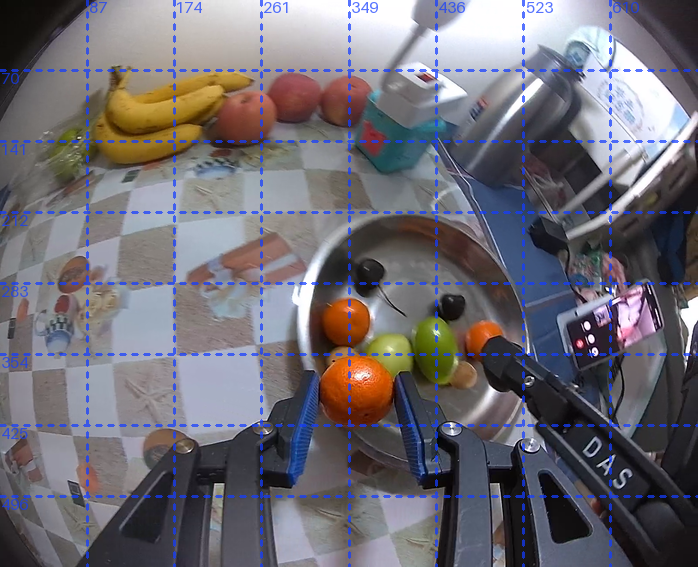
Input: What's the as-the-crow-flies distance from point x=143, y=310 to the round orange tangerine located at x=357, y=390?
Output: 18.9 cm
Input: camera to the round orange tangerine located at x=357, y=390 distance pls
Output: 10.5 cm
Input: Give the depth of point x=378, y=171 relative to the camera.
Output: 29.5 cm
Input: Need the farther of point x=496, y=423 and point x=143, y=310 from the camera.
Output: point x=496, y=423
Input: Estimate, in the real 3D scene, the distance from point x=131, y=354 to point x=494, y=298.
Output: 34.9 cm
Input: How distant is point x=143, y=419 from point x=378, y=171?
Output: 35.0 cm
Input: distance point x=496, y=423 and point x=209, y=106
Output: 44.4 cm
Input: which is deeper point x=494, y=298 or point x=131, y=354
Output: point x=494, y=298
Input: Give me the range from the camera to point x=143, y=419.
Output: 14.4 cm
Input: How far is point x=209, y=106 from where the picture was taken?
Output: 20.8 cm
